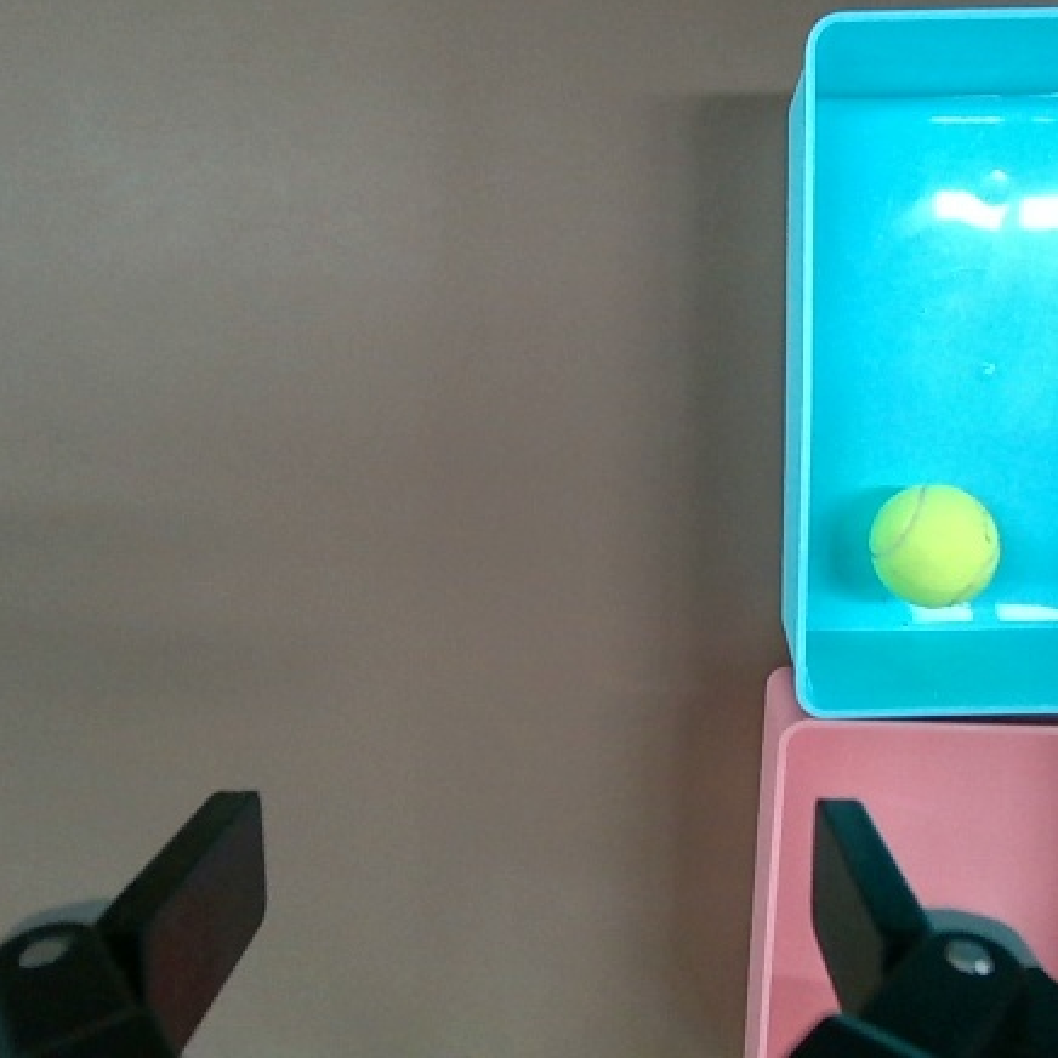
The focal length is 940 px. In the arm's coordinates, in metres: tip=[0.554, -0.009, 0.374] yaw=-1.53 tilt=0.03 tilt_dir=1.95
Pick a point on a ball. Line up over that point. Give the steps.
Ball: pixel (933, 535)
Going straight down, the gripper lands at: (602, 500)
Error right in the picture: about 0.172 m
Error up in the picture: about -0.011 m
Picture right, in the arm's axes = (cos(yaw), sin(yaw)) = (cos(-1.53), sin(-1.53)) = (0.041, -0.999)
Picture up, in the arm's axes = (-sin(yaw), cos(yaw)) = (0.999, 0.041)
Move = error right * picture right + error up * picture up = 0.172 * (0.041, -0.999) + (-0.011) * (0.999, 0.041) = (-0.004, -0.172) m
Goal = tip + move = (0.554, -0.009) + (-0.004, -0.172) = (0.550, -0.181) m
Length of the move = sqrt((-0.004)^2 + (-0.172)^2) = 0.172 m
Lined up already (within 0.02 m)? 0.172 >= 0.02, so no
